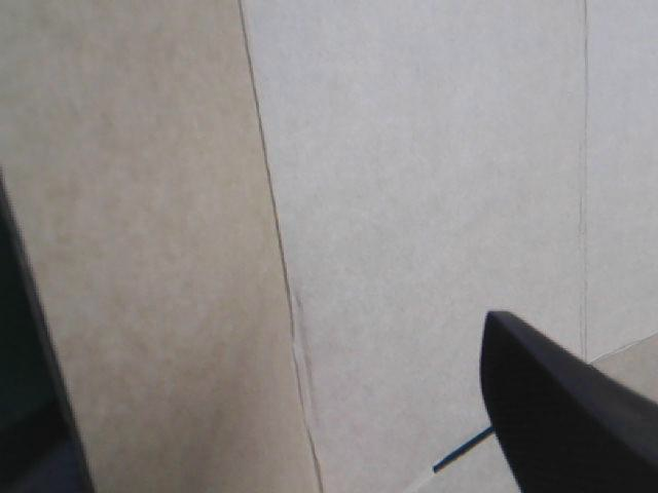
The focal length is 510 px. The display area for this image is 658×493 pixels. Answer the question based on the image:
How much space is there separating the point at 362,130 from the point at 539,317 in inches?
6.26

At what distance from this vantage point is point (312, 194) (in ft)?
0.609

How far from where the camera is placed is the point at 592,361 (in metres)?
0.318

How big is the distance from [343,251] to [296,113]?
0.184ft

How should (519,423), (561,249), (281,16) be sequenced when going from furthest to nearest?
1. (561,249)
2. (281,16)
3. (519,423)

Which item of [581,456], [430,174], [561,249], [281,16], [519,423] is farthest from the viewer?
[561,249]

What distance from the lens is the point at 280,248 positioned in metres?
0.180

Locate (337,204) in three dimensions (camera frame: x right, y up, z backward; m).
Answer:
(0.005, 0.006, -0.193)

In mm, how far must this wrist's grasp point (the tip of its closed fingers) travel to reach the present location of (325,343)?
80

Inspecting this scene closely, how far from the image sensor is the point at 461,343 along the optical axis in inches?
9.63

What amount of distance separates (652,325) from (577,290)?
0.109 m

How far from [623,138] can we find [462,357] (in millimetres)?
167

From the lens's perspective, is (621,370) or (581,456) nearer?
(581,456)

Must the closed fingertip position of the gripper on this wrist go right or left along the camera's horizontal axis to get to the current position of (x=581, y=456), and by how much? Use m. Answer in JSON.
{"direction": "right", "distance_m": 0.037}

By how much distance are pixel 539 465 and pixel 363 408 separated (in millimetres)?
128

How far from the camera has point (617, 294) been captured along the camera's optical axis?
324 millimetres

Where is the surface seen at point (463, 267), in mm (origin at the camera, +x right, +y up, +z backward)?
(65, -22, -238)

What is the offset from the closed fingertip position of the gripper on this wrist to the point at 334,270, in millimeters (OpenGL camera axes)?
(2, 12, -76)

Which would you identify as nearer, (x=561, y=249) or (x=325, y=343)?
(x=325, y=343)

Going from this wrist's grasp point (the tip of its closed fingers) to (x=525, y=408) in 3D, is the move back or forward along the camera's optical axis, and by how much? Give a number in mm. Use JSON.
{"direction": "back", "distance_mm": 23}

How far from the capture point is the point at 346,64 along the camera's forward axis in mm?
186

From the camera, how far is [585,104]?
274 millimetres

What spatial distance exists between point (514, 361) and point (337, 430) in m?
0.127

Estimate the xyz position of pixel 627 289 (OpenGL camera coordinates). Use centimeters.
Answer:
(19.5, -4.4, -33.1)

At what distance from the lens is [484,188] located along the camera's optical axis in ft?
0.782

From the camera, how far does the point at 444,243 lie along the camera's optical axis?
228 mm

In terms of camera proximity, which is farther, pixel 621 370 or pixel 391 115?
pixel 621 370
